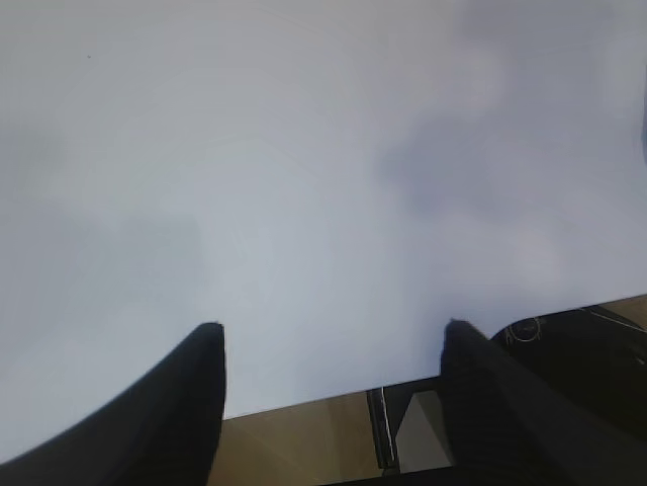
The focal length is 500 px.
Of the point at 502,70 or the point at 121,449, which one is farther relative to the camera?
the point at 502,70

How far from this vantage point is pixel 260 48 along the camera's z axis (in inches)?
13.99

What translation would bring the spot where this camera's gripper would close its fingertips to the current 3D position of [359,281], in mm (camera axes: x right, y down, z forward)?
(22, 6, 217)

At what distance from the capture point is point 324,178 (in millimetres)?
345

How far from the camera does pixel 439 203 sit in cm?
34.0

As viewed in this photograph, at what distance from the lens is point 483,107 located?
1.130ft

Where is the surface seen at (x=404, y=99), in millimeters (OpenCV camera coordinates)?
(57, -88, 347)

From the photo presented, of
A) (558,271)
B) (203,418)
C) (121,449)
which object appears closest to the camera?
(121,449)

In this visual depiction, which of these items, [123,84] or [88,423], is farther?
[123,84]

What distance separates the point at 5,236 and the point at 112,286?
0.277 ft

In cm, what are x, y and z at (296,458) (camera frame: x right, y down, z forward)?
(-5.2, 45.2, 97.7)

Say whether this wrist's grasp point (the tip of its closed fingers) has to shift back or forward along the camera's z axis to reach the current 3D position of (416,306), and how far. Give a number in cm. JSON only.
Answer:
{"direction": "forward", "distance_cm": 21.4}

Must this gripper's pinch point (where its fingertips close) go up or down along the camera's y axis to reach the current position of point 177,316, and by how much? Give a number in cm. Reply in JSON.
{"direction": "down", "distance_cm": 3.0}

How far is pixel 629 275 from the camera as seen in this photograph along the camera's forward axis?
331mm

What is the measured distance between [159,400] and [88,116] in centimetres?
32.5

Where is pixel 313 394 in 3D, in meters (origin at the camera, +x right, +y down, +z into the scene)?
(-0.006, 0.112, 0.333)

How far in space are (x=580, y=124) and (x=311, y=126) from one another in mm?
183

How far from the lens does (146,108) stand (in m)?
0.355

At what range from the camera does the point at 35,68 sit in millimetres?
361

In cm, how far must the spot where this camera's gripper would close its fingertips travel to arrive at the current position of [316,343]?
22.0

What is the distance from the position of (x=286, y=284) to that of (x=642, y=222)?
0.790 feet

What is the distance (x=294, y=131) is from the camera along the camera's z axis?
0.349 metres

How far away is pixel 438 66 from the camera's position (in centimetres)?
34.9

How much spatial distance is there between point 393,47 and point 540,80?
103mm

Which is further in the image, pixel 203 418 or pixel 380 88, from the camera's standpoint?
pixel 380 88

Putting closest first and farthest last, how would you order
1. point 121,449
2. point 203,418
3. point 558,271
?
point 121,449 → point 203,418 → point 558,271

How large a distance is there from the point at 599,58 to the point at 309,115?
0.665 feet
